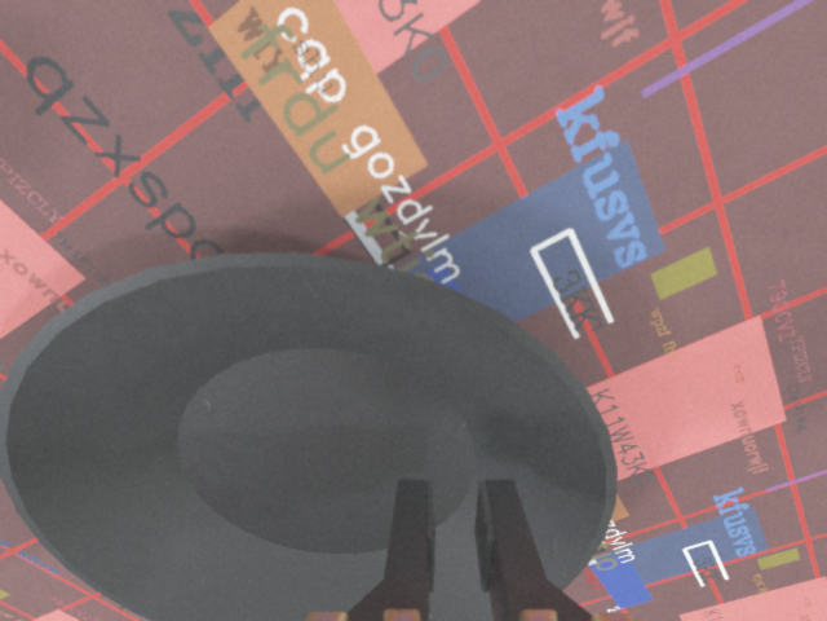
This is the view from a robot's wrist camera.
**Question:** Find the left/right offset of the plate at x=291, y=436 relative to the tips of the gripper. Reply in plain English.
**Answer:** From here, 0.051 m left.

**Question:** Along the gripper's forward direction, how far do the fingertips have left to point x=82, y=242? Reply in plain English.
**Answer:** Close to 0.025 m.

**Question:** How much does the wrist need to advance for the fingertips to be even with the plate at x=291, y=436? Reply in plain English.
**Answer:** 0.025 m more.

